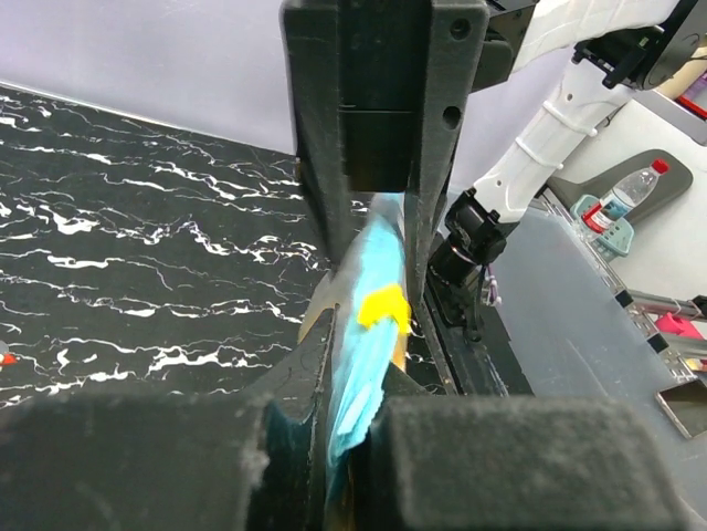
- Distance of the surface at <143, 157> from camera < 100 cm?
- Yes
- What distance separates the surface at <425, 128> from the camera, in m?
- 0.178 m
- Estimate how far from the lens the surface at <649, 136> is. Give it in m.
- 2.255 m
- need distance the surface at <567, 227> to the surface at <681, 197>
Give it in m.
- 1.534 m
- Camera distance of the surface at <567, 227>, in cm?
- 101.8 cm
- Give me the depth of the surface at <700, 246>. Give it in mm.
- 1947 mm
